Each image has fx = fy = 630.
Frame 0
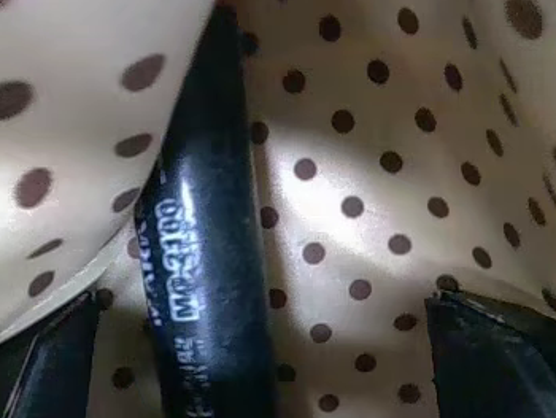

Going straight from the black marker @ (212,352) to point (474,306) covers 4 centimetres.
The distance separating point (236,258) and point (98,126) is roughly 4 centimetres.
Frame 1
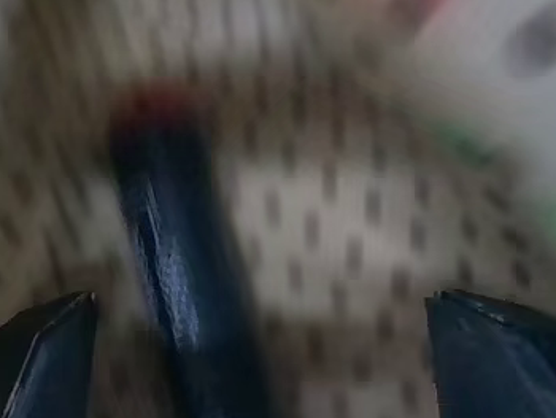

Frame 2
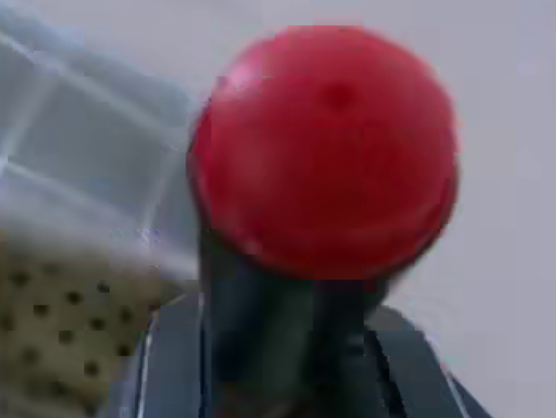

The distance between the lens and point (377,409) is 7 centimetres.
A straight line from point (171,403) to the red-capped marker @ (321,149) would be 3 centimetres long.
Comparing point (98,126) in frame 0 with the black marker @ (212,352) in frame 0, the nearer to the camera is point (98,126) in frame 0.
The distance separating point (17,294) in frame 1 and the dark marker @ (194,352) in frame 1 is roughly 3 centimetres.
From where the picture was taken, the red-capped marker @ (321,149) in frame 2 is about 6 centimetres away.
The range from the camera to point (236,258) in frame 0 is 9 centimetres.
